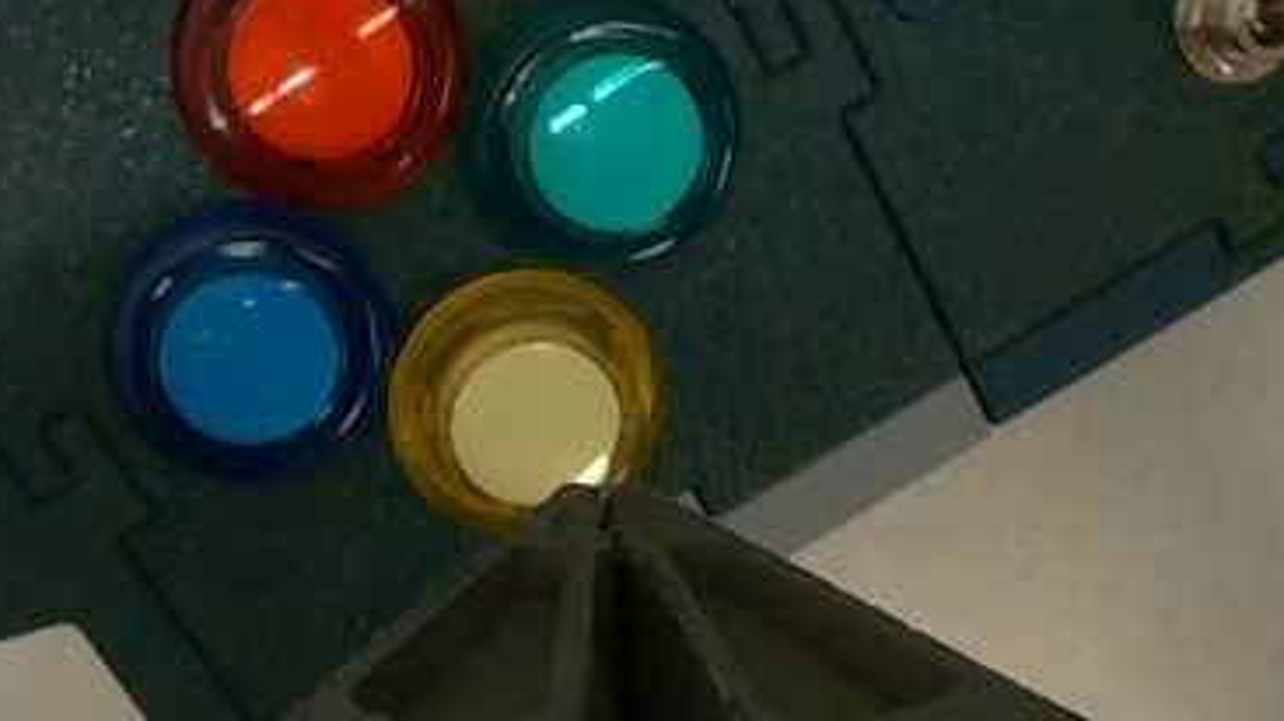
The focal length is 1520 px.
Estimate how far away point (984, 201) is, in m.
0.18
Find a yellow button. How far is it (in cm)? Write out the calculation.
Position in the image: (526, 404)
Endpoints: (393, 444), (652, 340)
Size in pixels = √((652 − 393)² + (444 − 340)²) = 279 px
Real size ≈ 3.3 cm
Distance from the camera = focal length × real size ÷ size in pixels = 1520 × 3.3 ÷ 279 = 18.0 cm
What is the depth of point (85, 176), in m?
0.17
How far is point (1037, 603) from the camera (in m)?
0.30
